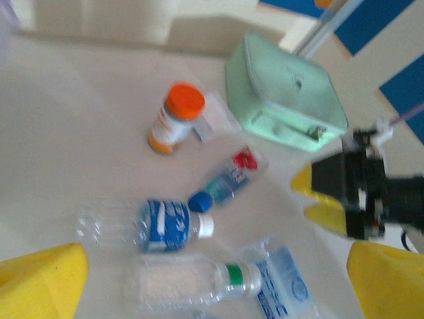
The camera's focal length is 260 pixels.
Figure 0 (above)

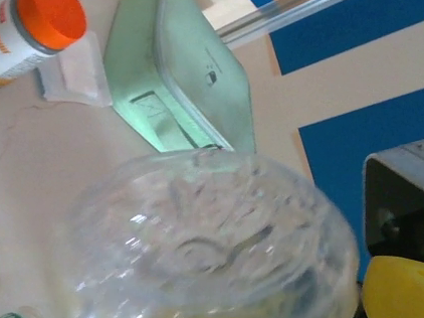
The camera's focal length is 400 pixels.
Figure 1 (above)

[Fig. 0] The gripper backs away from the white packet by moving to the left.
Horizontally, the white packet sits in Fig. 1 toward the left.
